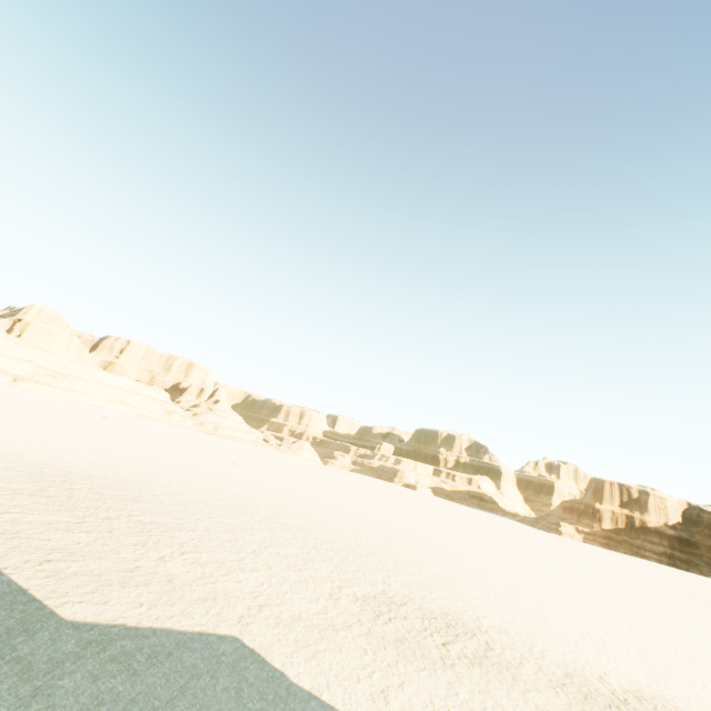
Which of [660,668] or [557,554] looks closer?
[660,668]

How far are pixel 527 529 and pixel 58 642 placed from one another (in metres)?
83.0

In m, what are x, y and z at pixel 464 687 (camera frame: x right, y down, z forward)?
(2.51, 7.59, 8.14)

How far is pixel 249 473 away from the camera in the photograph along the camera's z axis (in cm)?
3647

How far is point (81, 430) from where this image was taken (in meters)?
33.6

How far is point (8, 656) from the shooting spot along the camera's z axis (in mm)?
5449

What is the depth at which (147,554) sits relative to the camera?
10414mm

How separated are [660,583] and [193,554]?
54.8 metres

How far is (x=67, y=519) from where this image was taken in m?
11.4

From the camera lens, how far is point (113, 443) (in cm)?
3081

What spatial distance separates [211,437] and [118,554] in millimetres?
75024

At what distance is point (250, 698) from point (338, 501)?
29470 millimetres

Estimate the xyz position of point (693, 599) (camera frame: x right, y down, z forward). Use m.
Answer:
(34.11, 24.59, 35.84)

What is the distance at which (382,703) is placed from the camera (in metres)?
6.77

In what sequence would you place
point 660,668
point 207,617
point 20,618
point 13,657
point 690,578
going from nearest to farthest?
1. point 13,657
2. point 20,618
3. point 207,617
4. point 660,668
5. point 690,578

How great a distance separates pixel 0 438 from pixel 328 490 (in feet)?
96.7

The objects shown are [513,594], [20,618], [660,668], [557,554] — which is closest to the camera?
[20,618]

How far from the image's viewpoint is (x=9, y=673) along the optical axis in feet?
16.9

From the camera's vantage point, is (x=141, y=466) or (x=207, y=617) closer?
(x=207, y=617)

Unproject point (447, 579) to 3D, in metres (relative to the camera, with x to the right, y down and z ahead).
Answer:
(4.39, 10.73, 17.05)

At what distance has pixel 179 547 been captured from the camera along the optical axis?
38.4ft

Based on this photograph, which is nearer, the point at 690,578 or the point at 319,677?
the point at 319,677

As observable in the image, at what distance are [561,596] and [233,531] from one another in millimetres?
18896
